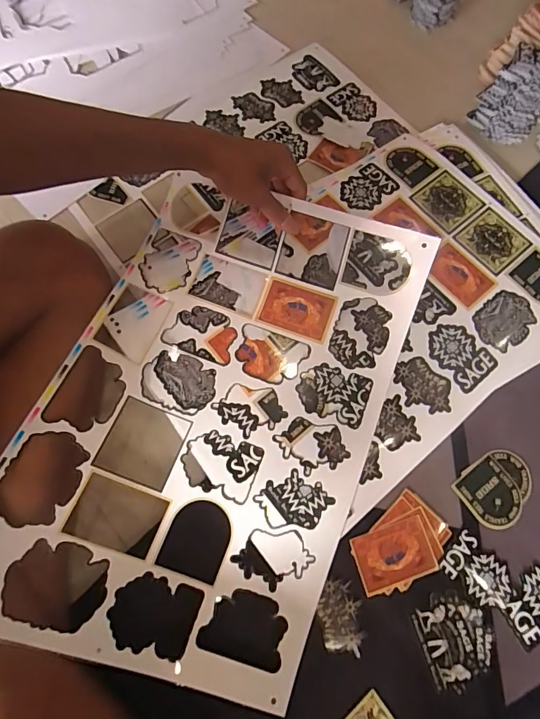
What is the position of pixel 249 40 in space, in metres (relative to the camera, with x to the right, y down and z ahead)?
(-0.034, -0.528, 0.630)

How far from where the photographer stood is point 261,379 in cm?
45.5

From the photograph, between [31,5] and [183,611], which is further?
[31,5]

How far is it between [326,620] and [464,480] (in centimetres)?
20.2

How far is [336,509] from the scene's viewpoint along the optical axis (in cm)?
42.5

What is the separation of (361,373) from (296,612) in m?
0.242

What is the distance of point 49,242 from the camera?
42.4cm

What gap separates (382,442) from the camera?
1.425 ft

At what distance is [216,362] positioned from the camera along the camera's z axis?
1.511 ft

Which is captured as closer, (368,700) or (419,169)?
(368,700)

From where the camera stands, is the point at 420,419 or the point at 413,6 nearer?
the point at 420,419

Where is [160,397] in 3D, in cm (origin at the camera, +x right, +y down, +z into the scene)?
(-11.6, 3.9, 44.8)

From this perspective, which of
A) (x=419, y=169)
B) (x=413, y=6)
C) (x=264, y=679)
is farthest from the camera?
(x=413, y=6)

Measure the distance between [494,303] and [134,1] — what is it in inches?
28.96

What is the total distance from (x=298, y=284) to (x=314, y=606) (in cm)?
33.0

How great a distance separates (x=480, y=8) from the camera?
0.612 meters

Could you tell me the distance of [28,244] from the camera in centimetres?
41.0

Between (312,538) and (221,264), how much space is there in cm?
31.7

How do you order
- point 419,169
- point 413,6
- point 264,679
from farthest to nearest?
point 413,6, point 419,169, point 264,679

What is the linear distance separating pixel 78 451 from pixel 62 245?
0.212 m

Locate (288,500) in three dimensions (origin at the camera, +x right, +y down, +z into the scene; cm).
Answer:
(2.0, 13.9, 42.4)

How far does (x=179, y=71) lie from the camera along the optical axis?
608mm

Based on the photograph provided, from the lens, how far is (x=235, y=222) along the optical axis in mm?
517
